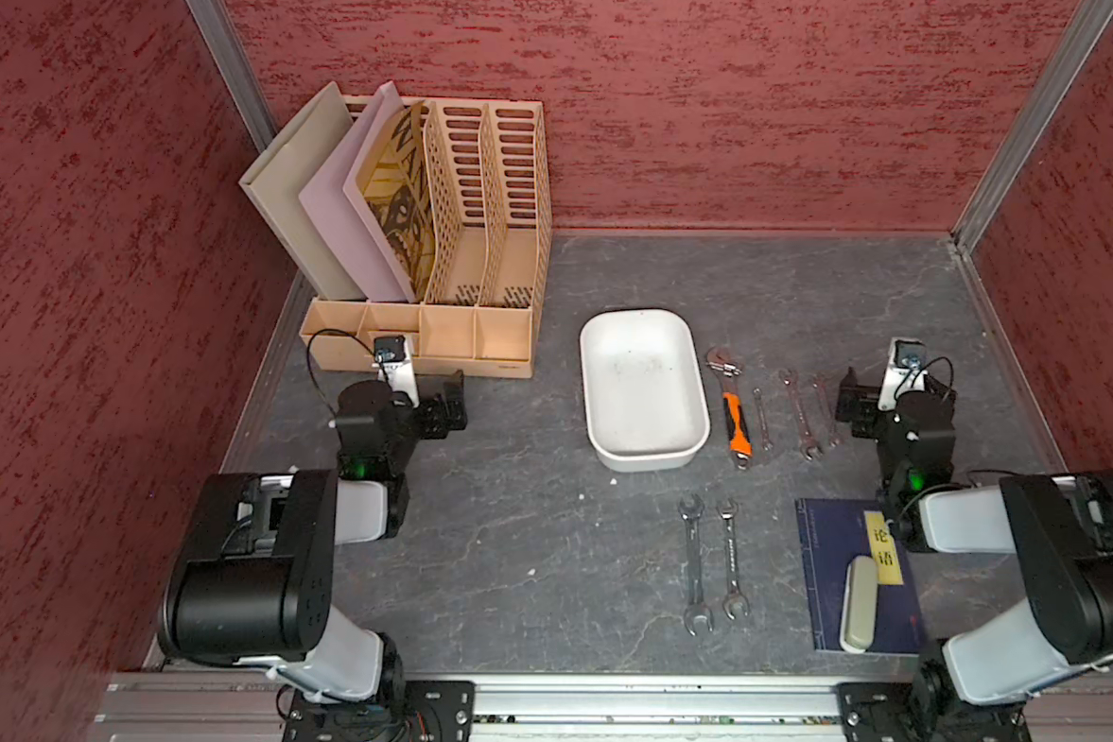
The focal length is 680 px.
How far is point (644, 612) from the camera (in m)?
0.830
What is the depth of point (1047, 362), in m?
1.056
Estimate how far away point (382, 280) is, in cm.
99.5
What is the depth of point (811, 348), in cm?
107.8
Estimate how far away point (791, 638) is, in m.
0.815
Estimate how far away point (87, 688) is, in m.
0.739
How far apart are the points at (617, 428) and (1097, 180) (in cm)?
74.9
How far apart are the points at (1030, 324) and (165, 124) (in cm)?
128.6
